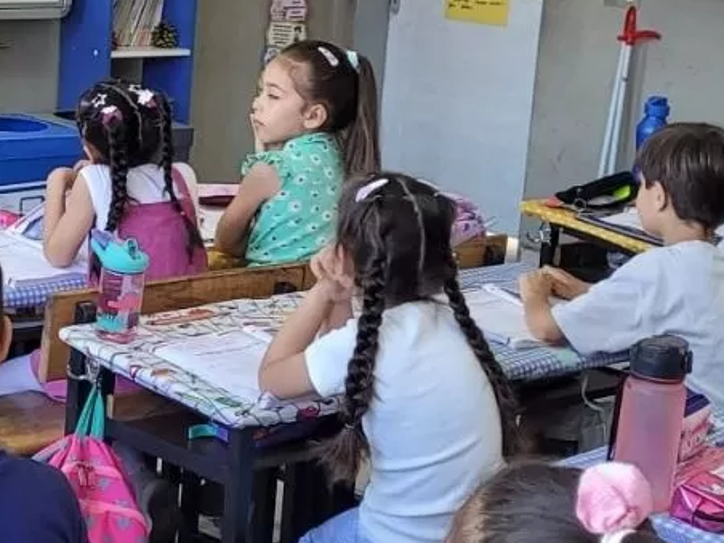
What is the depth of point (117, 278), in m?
3.223
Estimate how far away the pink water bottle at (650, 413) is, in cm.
246.9
